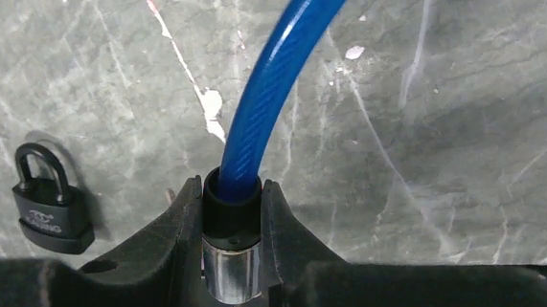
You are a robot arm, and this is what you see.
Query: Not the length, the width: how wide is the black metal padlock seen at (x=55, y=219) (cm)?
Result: I'd estimate 4.7 centimeters.
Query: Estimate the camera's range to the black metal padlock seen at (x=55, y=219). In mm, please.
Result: About 298 millimeters from the camera.
